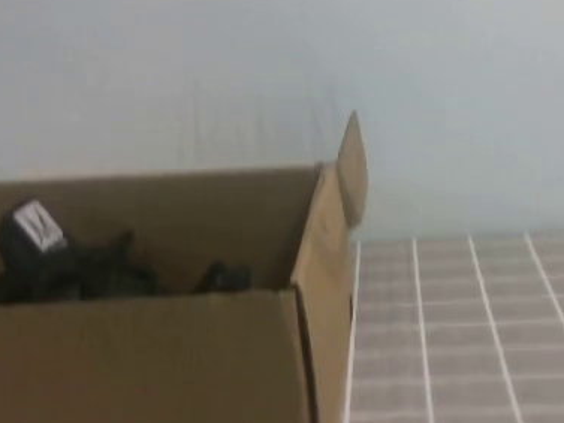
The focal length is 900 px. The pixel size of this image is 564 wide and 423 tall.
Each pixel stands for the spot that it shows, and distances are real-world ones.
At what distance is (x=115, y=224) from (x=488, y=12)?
342 mm

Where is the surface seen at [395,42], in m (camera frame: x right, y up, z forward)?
(0.093, 0.138, 0.734)

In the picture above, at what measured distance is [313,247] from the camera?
44.1cm

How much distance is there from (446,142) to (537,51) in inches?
4.10

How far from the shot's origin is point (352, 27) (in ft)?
2.409

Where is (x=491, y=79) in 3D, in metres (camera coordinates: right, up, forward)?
(0.172, 0.109, 0.734)

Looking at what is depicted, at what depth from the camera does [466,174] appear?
0.763m

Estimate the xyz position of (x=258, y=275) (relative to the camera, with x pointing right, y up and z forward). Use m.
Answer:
(-0.016, -0.043, 0.602)

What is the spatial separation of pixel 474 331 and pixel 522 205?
203mm

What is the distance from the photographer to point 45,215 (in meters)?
0.558

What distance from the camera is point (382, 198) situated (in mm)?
779

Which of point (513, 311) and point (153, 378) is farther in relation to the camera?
point (513, 311)

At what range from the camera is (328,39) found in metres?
0.740

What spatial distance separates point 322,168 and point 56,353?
0.230 metres

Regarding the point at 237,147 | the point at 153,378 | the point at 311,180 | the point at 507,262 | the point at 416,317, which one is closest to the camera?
the point at 153,378

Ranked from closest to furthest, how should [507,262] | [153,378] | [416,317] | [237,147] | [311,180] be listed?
[153,378], [311,180], [416,317], [507,262], [237,147]

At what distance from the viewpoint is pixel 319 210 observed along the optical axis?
0.480 m

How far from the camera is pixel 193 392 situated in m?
0.403

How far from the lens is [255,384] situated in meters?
0.399

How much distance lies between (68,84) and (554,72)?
0.405 metres

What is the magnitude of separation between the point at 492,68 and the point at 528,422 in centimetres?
34.0
